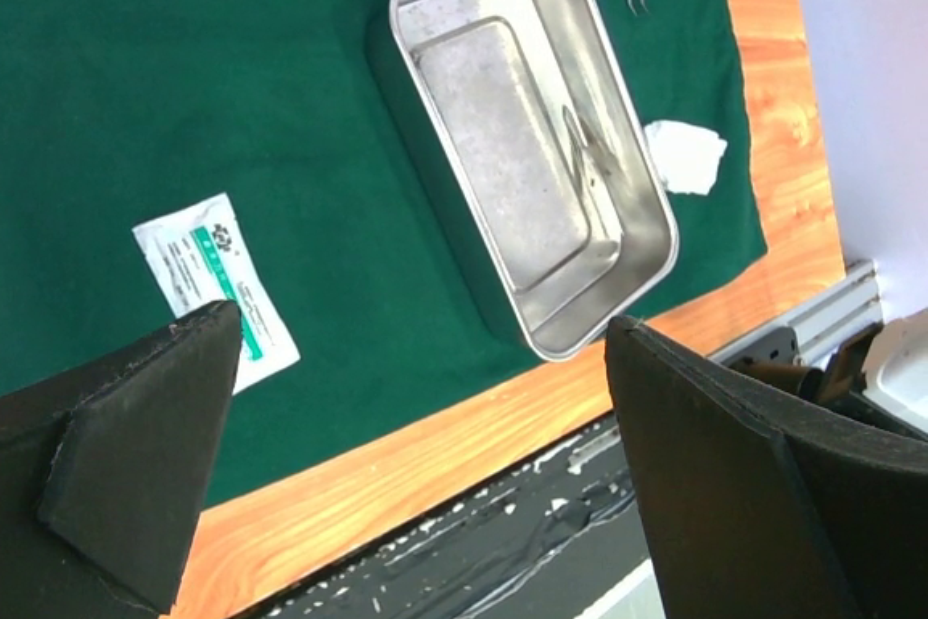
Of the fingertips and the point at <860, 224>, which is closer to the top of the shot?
The point at <860, 224> is nearer the top of the shot than the fingertips.
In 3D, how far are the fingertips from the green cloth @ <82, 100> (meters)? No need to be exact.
roughly 0.22 meters
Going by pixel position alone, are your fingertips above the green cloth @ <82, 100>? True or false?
False.
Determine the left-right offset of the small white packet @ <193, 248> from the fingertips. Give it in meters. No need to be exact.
Best guess: 0.11 meters to the left.
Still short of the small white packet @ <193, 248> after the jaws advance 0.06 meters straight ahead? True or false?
True
